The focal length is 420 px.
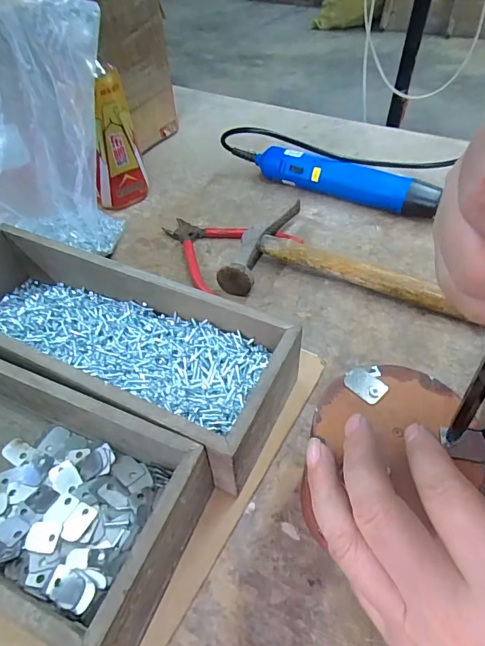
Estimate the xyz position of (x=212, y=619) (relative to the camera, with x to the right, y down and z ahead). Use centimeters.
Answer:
(-1.6, 16.6, 23.2)

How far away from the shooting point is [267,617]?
0.23 metres

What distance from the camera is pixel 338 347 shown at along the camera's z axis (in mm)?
354

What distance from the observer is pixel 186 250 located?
43.1 cm

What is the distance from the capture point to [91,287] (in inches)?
13.99

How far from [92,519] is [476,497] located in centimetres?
19.8

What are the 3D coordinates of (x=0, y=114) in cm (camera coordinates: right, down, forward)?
(-19.1, -16.5, 32.8)

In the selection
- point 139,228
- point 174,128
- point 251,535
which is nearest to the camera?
point 251,535

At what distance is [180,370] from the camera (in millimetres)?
296

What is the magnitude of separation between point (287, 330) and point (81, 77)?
0.974 ft

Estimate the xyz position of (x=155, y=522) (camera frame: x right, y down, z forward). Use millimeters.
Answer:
(-41, 94, 196)

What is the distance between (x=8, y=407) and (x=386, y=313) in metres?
0.32

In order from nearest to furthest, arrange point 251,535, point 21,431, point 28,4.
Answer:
point 251,535 → point 21,431 → point 28,4

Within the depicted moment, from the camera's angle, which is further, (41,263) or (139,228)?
(139,228)

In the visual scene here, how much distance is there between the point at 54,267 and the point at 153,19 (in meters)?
0.36

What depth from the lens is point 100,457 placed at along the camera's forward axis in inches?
10.50

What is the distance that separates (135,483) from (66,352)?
118 mm

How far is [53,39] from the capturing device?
0.34 meters

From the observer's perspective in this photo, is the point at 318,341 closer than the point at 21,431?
No

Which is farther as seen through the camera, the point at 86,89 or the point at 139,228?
the point at 139,228

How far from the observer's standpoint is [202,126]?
2.165 ft

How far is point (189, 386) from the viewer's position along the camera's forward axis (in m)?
0.28

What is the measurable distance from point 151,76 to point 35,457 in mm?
487
